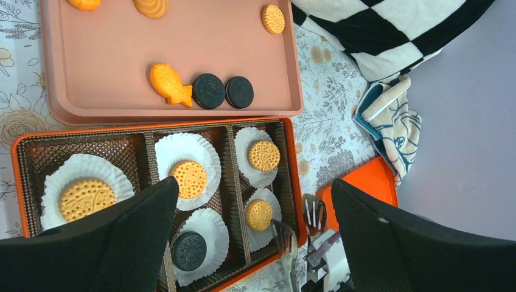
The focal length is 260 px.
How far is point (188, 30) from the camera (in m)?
0.34
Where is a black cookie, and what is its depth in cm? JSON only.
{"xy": [239, 91], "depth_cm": 37.4}
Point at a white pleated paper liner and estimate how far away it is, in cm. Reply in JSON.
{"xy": [84, 166], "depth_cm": 26.5}
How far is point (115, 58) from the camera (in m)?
0.29
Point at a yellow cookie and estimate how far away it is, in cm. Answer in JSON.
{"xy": [88, 197], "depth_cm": 26.1}
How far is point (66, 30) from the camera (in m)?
0.26
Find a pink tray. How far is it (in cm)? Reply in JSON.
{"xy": [106, 42], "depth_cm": 28.1}
